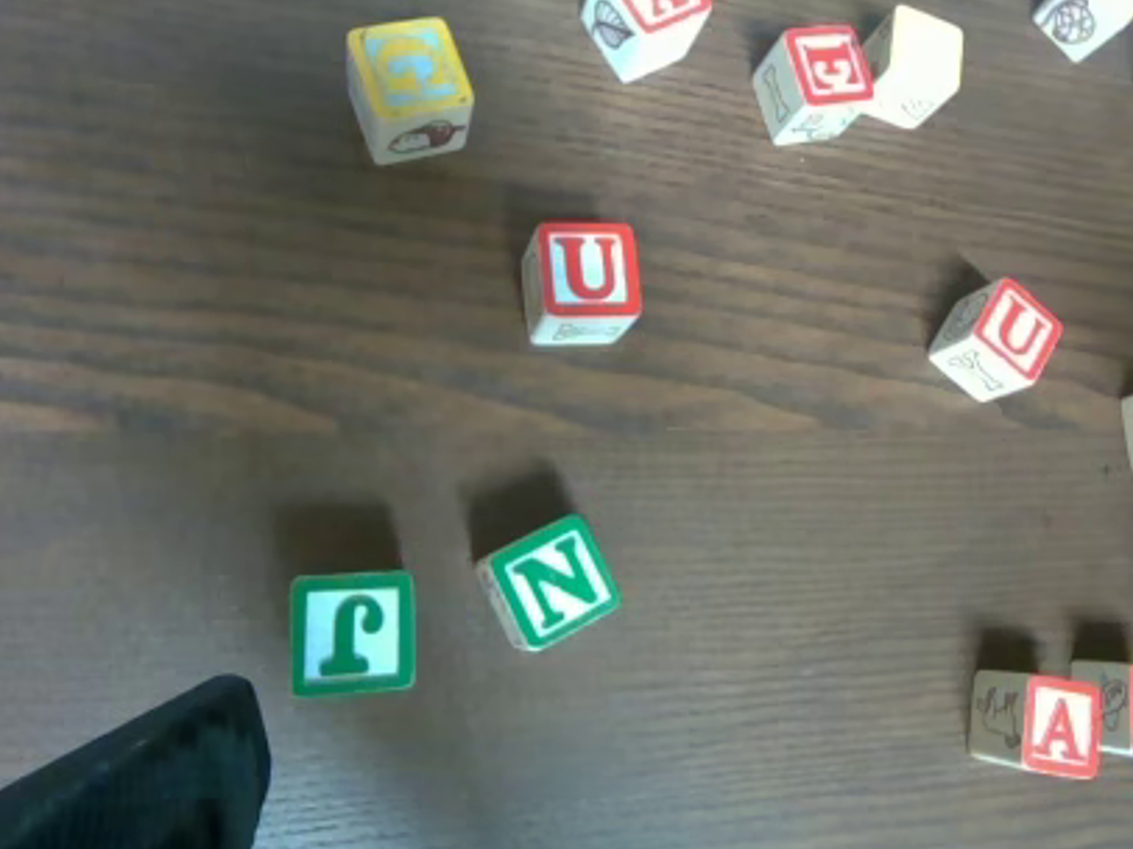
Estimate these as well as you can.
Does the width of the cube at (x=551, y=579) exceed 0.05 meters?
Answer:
No.
